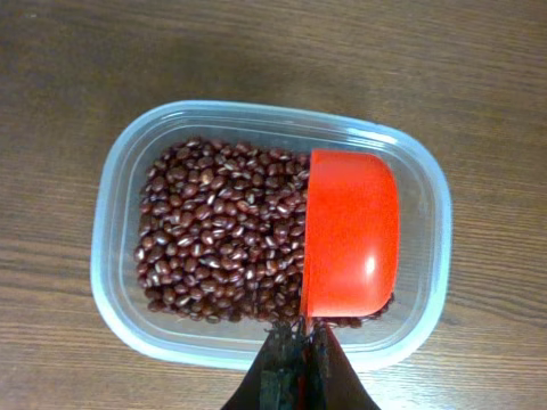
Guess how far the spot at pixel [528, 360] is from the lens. 24.5 centimeters
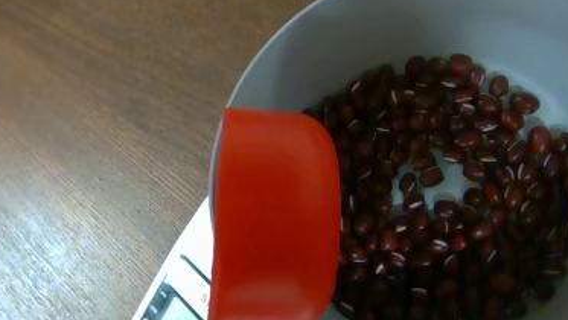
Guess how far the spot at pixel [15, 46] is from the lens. 35.3 centimeters
